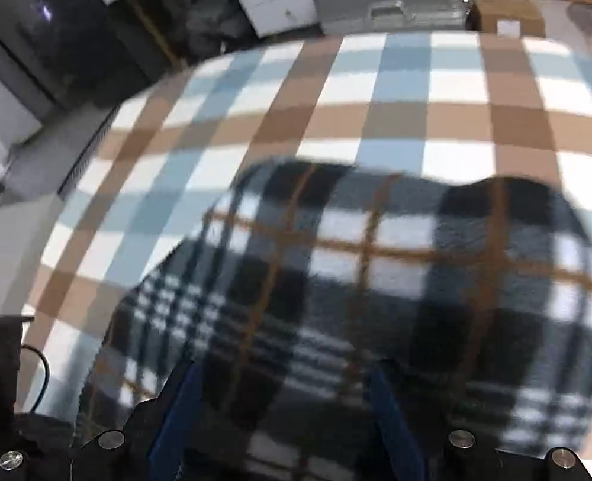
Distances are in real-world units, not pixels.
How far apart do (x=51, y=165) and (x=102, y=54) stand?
0.775 metres

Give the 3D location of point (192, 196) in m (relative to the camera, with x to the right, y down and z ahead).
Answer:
(-0.107, -0.047, 0.371)

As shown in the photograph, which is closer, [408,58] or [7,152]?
[408,58]

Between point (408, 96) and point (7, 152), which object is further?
point (7, 152)

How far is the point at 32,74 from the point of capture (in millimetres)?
1767

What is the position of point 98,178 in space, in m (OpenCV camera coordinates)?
(-0.282, -0.093, 0.468)

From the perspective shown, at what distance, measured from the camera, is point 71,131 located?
2.005 metres

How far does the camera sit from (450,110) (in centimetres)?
32.0

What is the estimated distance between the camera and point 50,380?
1.018 ft

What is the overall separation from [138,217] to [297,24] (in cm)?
127.6

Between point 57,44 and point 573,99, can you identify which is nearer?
point 573,99

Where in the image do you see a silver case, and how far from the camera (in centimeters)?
(389, 4), 91.6 centimeters

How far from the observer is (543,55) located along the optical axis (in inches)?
12.87

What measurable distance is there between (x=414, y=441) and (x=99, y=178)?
1.708 feet

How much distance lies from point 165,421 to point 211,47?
5.925 feet

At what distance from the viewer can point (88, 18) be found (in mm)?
1341

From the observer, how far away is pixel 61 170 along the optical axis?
175.4cm

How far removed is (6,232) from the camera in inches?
18.42
